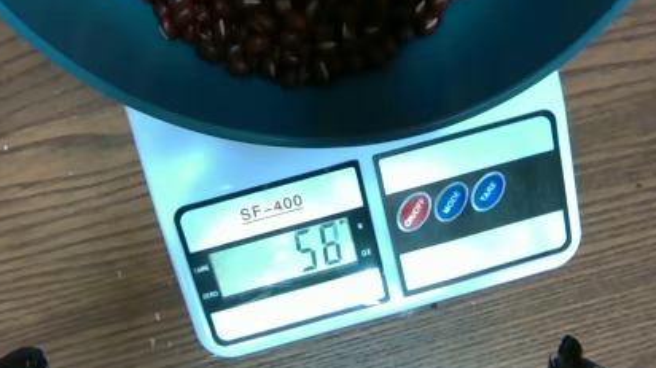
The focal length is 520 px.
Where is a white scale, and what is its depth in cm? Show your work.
Pixel: (325, 239)
Edges: (163, 235), (573, 185)
Span in pixels = √((573 - 163)² + (235 - 185)²) = 413 px
Real span ≈ 15.2 cm
Depth = focal length × real span / span in pixels = 520 × 15.2 / 413 = 19.1 cm
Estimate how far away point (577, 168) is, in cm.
21.2
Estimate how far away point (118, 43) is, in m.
0.126
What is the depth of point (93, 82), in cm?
9.8
